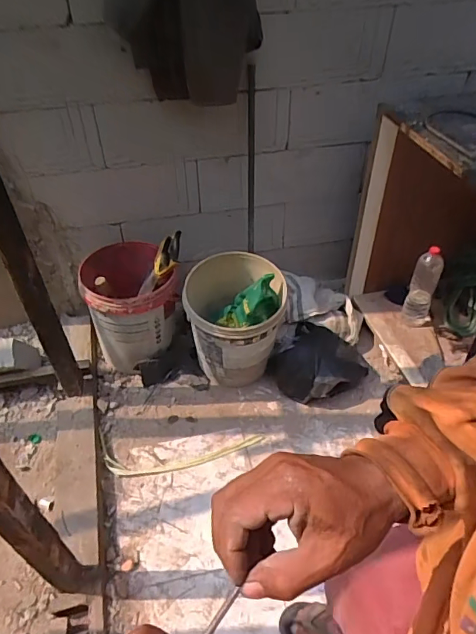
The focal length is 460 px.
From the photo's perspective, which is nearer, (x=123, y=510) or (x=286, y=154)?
(x=123, y=510)

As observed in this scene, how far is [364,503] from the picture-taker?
0.28 m

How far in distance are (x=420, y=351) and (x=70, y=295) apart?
4.545 ft

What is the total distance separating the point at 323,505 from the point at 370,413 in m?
1.36

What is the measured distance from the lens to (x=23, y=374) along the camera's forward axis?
164.2cm

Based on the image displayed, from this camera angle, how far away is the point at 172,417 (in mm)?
1581

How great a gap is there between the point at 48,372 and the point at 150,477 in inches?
22.36

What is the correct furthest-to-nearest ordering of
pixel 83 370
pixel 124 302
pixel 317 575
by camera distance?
pixel 83 370 → pixel 124 302 → pixel 317 575

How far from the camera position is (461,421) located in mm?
313

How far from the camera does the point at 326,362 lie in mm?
1489

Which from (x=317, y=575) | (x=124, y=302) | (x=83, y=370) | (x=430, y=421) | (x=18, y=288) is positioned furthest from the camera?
(x=83, y=370)

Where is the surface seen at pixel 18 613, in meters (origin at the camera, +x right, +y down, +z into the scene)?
(-0.548, 0.741, 1.154)

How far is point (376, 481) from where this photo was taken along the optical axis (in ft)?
0.96

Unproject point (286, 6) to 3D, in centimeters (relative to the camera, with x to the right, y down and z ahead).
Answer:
(14.6, -92.4, 137.5)

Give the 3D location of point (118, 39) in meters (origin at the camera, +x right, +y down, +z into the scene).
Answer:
(-0.347, -0.802, 1.335)

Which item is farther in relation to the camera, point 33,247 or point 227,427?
point 33,247

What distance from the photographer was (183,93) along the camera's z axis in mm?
1495

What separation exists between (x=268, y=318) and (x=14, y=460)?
0.94 meters

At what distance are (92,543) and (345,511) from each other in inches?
45.51

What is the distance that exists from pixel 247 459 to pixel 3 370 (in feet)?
2.91

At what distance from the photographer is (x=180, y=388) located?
1659mm

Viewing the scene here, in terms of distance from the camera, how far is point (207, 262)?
57.91 inches

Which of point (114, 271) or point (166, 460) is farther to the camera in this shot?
point (114, 271)
